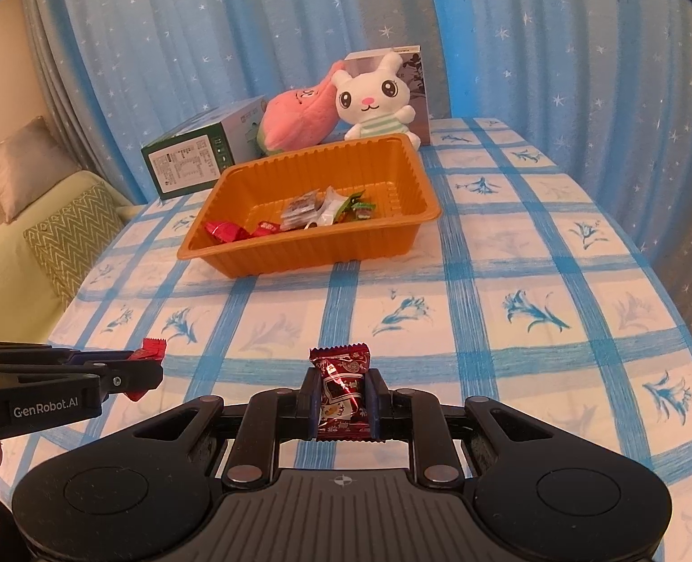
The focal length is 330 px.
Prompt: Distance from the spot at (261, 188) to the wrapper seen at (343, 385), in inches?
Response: Approx. 15.9 in.

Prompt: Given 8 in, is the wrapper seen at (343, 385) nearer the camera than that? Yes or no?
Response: Yes.

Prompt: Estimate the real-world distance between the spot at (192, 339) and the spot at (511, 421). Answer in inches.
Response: Approx. 12.3 in.

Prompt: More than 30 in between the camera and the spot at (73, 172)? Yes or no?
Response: Yes.

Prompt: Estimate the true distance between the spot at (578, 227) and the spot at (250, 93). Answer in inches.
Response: Approx. 34.9 in.

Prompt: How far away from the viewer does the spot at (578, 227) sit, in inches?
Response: Approx. 13.1 in.

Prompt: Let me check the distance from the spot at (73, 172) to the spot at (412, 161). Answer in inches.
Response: Approx. 60.2 in.

